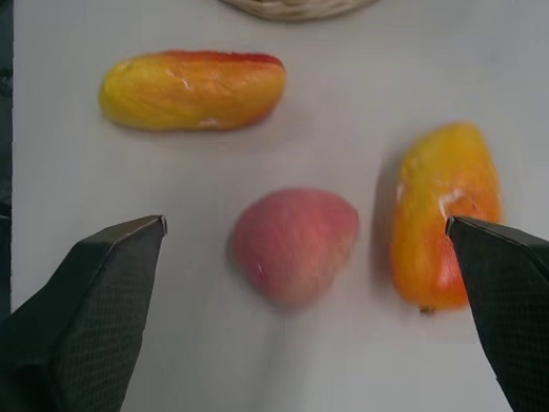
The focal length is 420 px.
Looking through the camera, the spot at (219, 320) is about 8.9 inches away.
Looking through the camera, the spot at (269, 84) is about 9.7 inches away.
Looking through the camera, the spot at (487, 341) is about 3.3 inches away.
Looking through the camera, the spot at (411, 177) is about 8.9 inches away.
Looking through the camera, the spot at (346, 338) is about 8.8 inches away.
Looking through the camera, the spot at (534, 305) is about 2.8 inches away.
